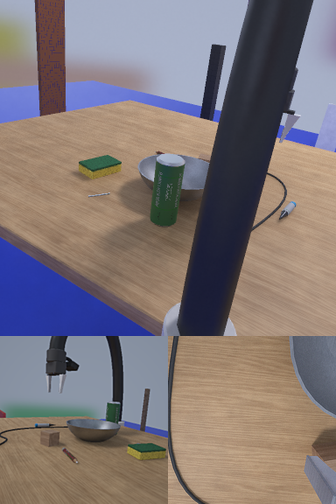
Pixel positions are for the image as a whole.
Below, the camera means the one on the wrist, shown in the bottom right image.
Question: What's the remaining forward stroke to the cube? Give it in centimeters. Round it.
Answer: 13 centimetres

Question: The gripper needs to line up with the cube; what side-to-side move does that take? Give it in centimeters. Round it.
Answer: 13 centimetres right

